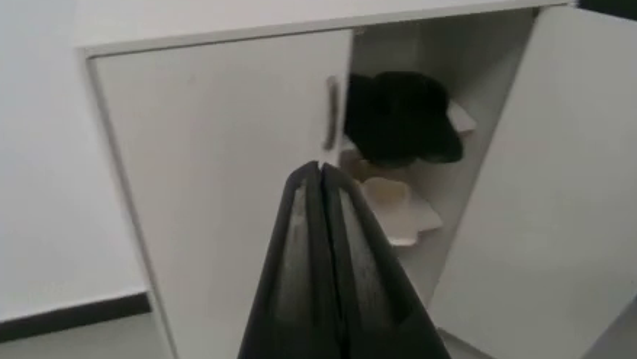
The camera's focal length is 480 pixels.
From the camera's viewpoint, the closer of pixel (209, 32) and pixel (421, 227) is pixel (209, 32).
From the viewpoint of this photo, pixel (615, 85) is 0.49 m away.
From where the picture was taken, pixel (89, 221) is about 0.78 m away.
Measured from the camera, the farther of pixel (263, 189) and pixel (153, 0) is pixel (263, 189).
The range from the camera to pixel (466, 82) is 0.66 m.
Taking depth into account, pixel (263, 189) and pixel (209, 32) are 0.18 m apart.
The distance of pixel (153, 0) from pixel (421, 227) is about 0.52 m.
